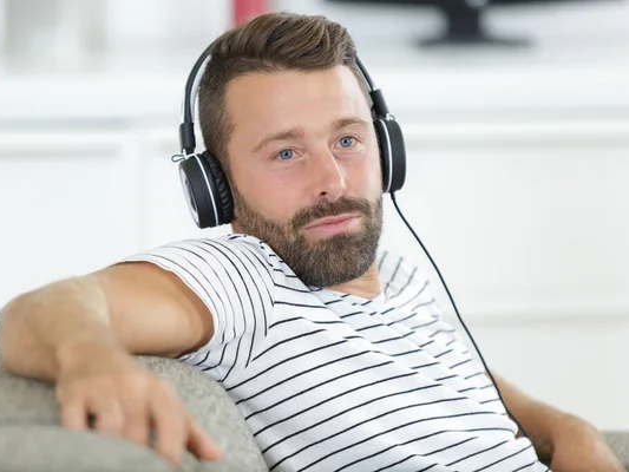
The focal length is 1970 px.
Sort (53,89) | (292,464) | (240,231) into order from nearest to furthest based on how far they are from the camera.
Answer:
(292,464)
(240,231)
(53,89)

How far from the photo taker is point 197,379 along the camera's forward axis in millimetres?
1810

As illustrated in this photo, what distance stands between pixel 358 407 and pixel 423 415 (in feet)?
0.33

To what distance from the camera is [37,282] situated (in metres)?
3.82

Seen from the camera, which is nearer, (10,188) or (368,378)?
(368,378)

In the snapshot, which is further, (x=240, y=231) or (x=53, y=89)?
(x=53, y=89)

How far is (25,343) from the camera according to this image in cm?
162

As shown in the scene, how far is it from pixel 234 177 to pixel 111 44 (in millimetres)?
2491

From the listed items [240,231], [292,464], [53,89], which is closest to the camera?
[292,464]

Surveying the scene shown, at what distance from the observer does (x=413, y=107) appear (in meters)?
3.85

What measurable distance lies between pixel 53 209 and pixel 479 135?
84cm

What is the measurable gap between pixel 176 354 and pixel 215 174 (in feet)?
1.62

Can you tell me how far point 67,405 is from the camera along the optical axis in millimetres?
1408

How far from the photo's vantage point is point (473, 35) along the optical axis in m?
4.63

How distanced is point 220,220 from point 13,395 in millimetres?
905

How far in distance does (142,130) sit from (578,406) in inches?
43.0

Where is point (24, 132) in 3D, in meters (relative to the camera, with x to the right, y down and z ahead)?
(-0.55, -0.20, 3.75)

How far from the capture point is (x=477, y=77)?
3.86 meters

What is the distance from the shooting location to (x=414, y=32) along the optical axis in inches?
195

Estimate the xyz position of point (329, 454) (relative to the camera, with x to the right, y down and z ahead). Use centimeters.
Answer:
(2, 23, 208)

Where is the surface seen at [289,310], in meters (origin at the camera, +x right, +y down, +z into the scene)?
(-0.03, 0.08, 2.11)

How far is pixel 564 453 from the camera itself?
2.56 metres

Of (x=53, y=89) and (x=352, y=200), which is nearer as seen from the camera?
(x=352, y=200)
